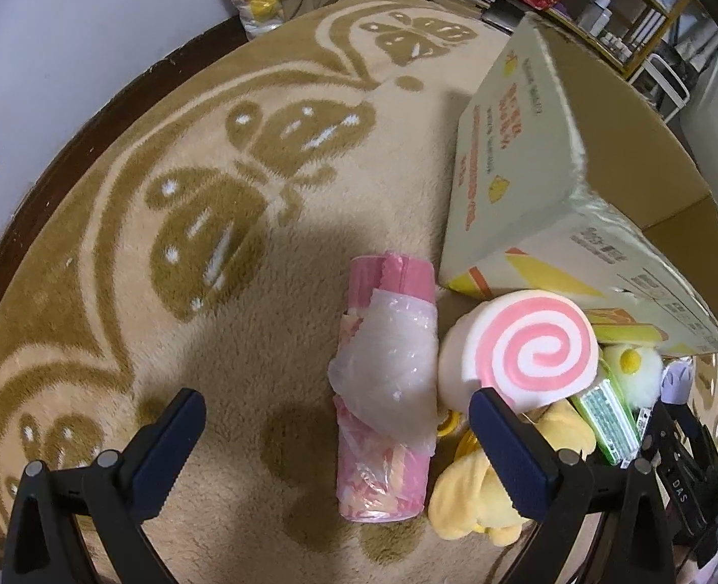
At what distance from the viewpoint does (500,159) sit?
0.122 metres

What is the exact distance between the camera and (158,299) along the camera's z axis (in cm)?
15.7

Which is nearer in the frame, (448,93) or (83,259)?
(83,259)

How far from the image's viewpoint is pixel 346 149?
0.627 ft

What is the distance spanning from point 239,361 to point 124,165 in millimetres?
176

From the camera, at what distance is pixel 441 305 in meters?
0.173

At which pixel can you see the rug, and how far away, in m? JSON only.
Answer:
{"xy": [191, 325], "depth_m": 0.151}

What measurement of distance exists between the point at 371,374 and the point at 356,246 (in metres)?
0.075

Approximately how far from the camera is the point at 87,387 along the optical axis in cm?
13.3

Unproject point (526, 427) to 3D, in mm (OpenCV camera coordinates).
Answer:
(51, 40, 78)

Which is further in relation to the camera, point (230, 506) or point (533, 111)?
point (230, 506)

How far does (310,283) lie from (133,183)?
152mm

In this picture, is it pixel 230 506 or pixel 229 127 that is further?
pixel 229 127

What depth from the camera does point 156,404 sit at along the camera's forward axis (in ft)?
0.427

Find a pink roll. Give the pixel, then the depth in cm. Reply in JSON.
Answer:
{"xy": [386, 401], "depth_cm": 12.9}

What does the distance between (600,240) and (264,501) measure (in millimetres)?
186

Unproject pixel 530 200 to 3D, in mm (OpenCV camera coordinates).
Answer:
(60, -32, 93)

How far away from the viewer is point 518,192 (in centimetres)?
10.2

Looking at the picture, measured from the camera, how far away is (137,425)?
12.4 centimetres
